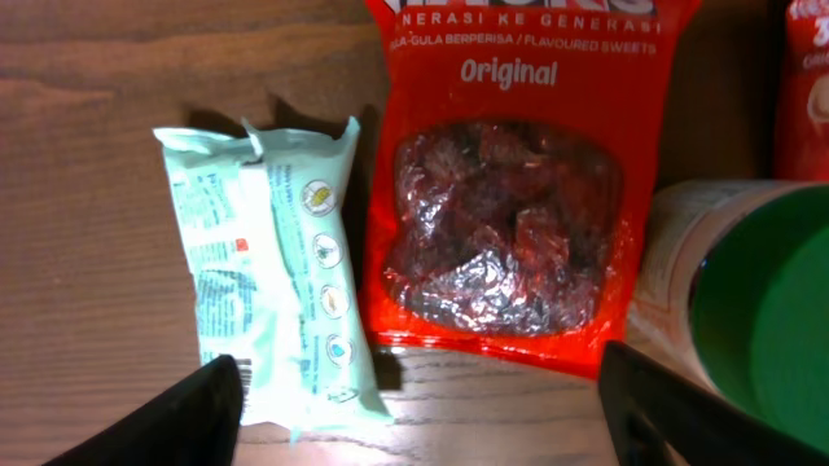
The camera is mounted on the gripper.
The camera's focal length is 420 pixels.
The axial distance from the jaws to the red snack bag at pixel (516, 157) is 2.4 inches.
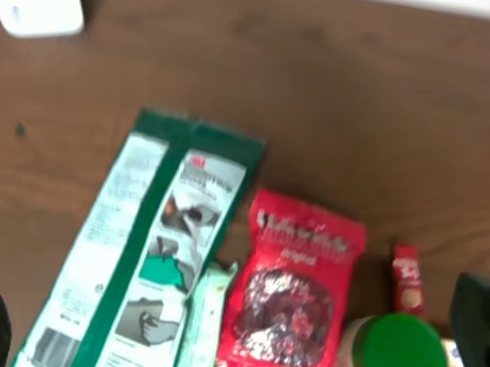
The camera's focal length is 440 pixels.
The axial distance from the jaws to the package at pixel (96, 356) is 7.0 inches.
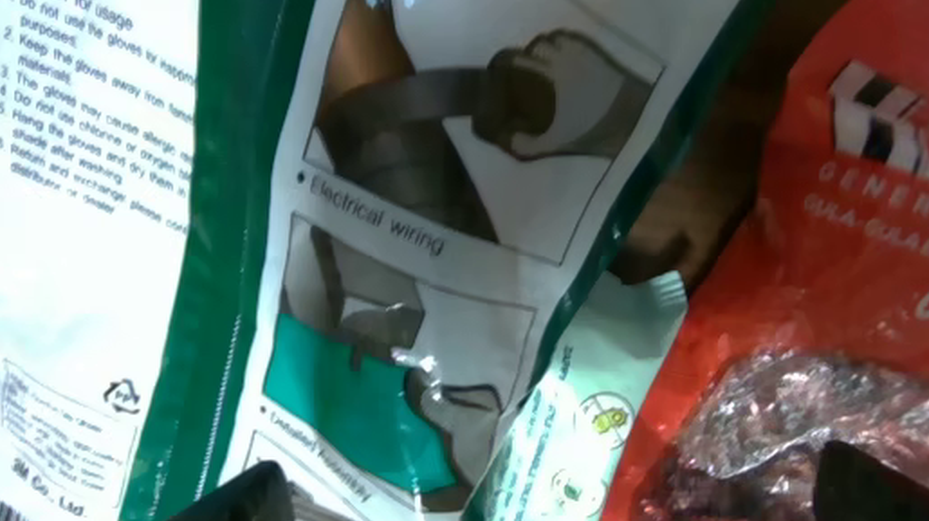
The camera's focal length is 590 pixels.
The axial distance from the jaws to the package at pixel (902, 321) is 1.1 inches.
